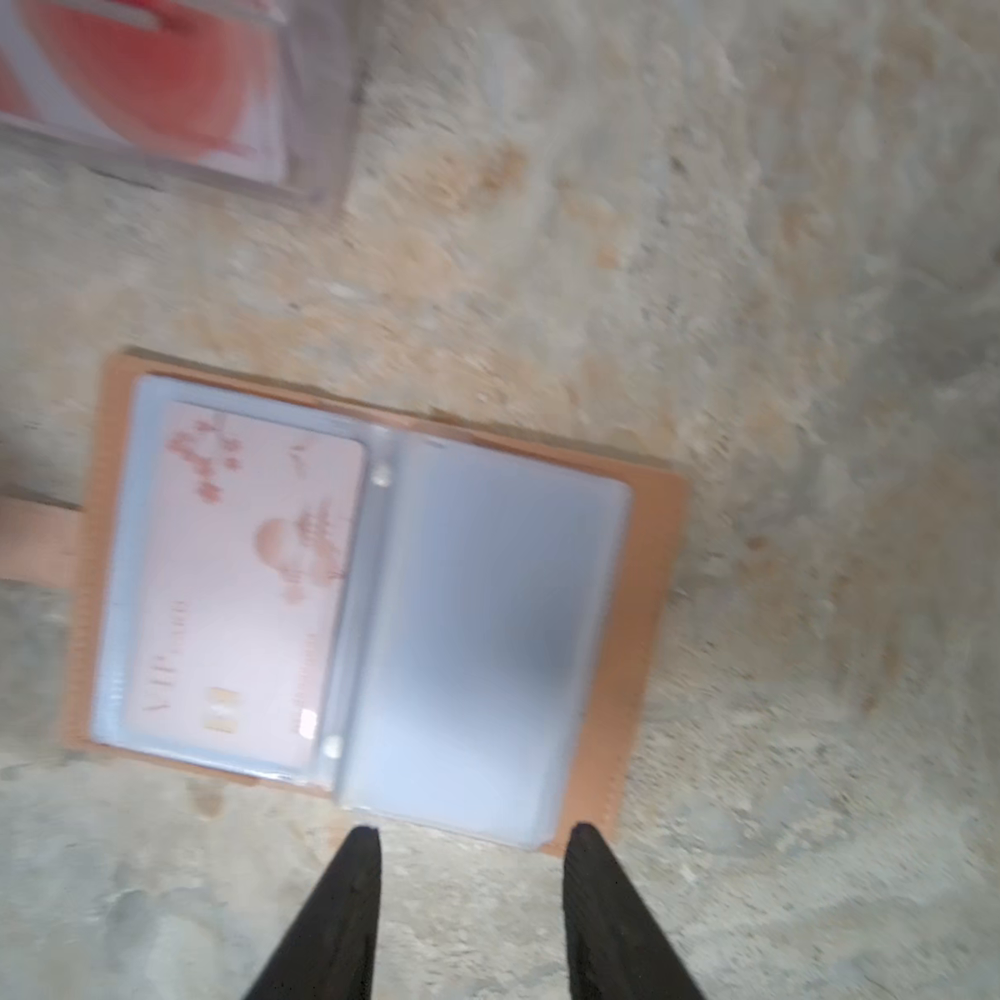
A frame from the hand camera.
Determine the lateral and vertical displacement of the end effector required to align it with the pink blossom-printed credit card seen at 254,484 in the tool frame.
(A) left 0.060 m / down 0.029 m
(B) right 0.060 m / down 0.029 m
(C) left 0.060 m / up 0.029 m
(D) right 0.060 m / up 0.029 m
(C)
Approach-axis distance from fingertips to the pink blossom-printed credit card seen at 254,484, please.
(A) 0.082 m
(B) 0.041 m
(A)
